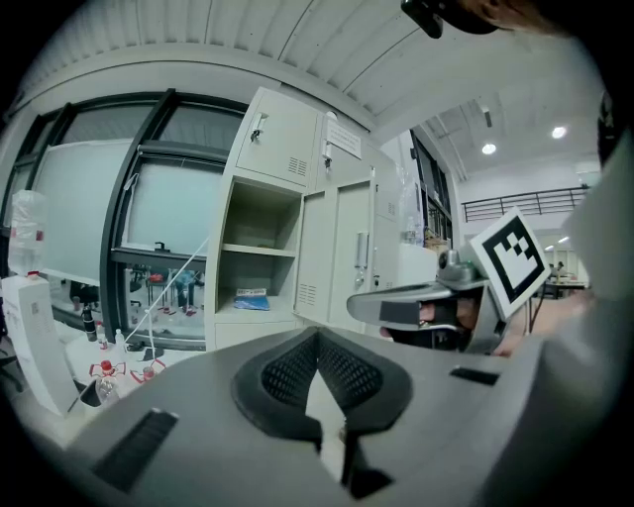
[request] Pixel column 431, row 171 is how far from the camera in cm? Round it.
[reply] 354 cm.
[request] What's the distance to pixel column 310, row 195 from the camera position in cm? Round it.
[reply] 51 cm.
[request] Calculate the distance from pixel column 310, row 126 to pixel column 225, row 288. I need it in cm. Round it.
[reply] 89 cm.
